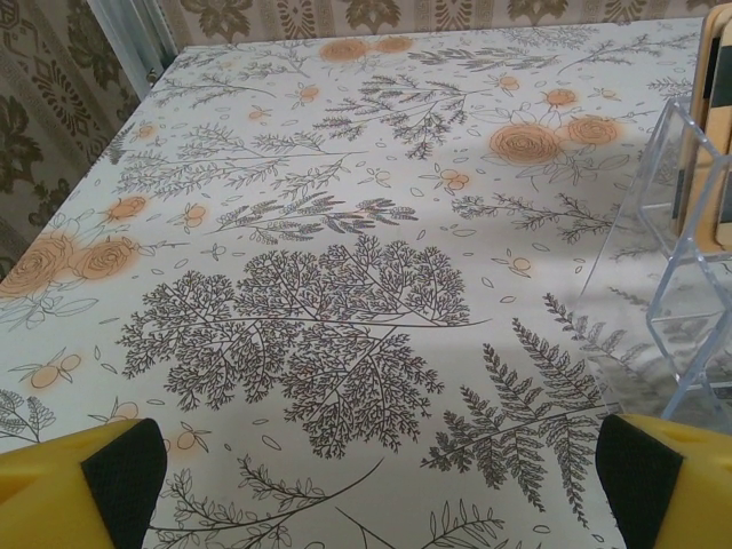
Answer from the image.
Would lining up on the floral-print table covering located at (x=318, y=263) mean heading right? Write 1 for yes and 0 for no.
0
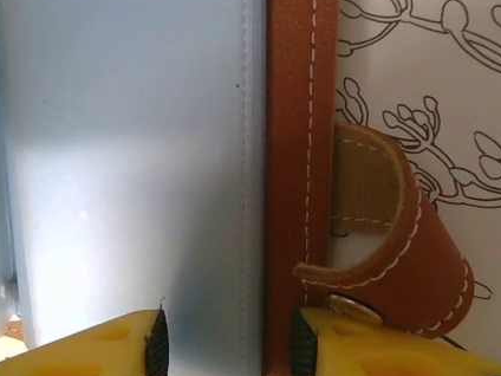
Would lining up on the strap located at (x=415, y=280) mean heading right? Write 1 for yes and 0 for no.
1
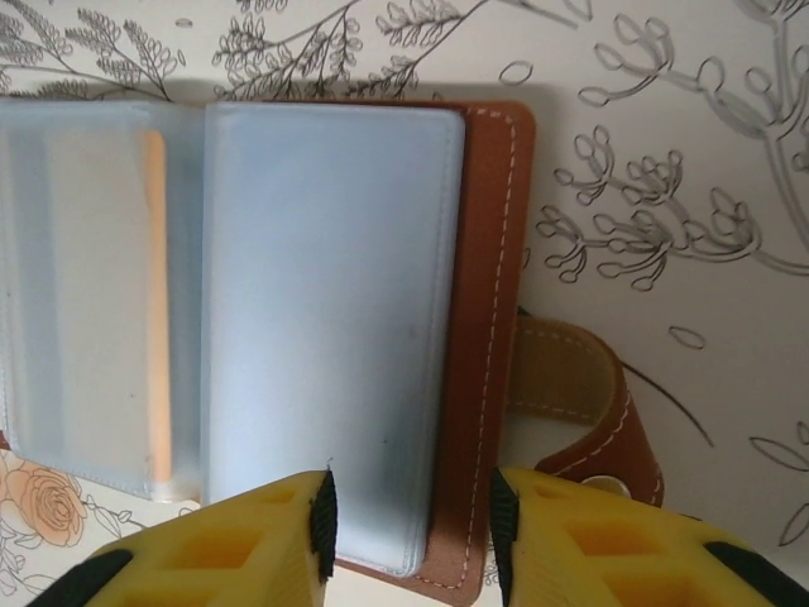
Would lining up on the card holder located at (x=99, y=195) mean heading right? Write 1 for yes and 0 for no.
0
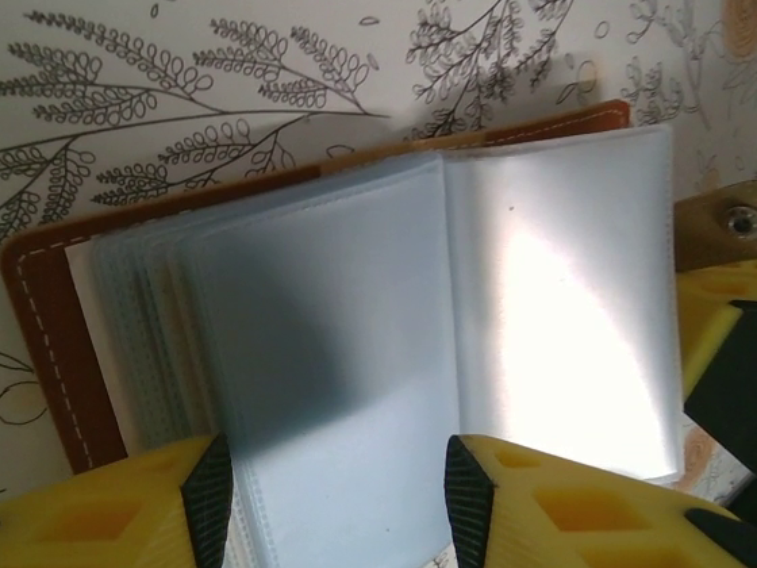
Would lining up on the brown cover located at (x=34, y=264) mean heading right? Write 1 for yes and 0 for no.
0
